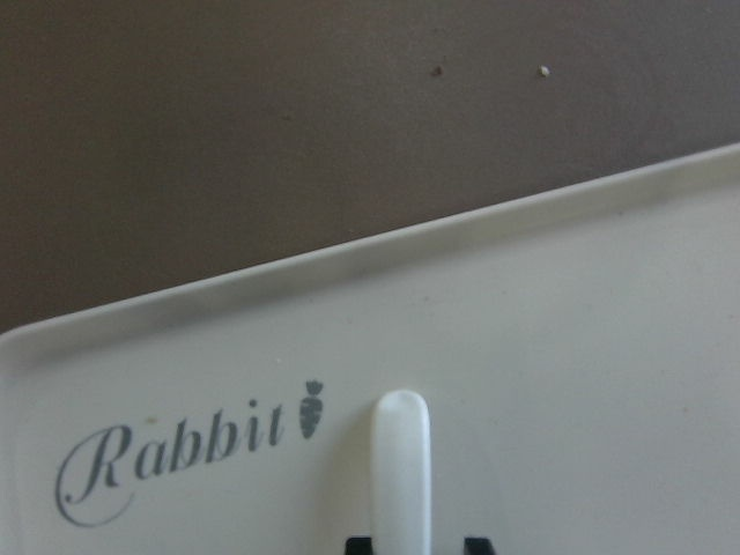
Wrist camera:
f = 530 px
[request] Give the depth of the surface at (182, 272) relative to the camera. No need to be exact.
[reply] 7 in.
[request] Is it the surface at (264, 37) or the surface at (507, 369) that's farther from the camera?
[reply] The surface at (264, 37).
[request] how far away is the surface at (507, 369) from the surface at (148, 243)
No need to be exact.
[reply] 5 in.
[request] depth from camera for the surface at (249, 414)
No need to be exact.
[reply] 7 in.
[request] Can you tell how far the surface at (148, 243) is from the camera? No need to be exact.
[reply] 7 in.
